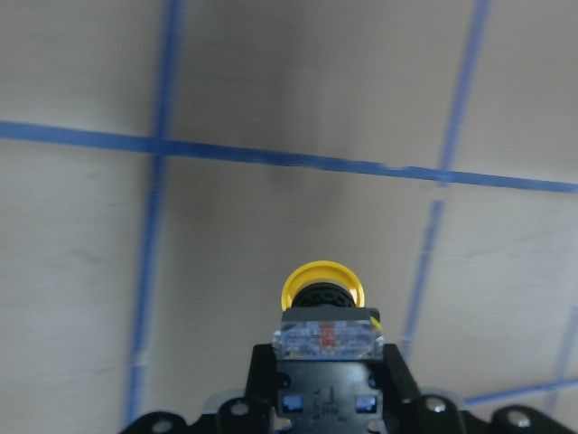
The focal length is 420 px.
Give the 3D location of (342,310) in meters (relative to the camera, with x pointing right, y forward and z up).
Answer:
(0.016, 0.144, -0.032)

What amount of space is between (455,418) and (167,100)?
0.749 ft

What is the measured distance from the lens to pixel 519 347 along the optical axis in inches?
16.23

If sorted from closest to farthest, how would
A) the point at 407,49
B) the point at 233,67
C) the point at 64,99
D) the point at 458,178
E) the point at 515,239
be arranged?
1. the point at 64,99
2. the point at 233,67
3. the point at 407,49
4. the point at 458,178
5. the point at 515,239

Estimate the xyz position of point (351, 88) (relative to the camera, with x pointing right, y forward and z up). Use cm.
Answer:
(3.8, 29.2, 8.9)

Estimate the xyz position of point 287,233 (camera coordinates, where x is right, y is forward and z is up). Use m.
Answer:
(-0.006, 0.304, -0.012)

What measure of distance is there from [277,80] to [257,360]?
196 mm

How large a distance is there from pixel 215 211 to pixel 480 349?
28.4 centimetres

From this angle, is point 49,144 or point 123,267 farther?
point 123,267

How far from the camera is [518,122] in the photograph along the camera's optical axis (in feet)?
1.127

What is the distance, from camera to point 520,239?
0.377 meters

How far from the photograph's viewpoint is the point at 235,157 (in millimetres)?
280

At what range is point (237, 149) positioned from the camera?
0.914ft

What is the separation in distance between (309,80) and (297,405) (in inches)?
8.45

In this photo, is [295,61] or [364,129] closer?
[295,61]

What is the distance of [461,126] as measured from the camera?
1.075 feet

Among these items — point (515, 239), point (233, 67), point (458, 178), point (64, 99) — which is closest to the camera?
point (64, 99)

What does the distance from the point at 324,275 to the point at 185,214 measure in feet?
0.407

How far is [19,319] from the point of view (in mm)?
262

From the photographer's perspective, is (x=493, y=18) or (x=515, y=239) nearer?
(x=493, y=18)

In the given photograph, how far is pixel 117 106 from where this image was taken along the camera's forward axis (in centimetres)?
25.0

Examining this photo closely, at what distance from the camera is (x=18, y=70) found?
231mm

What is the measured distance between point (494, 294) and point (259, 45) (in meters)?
0.295
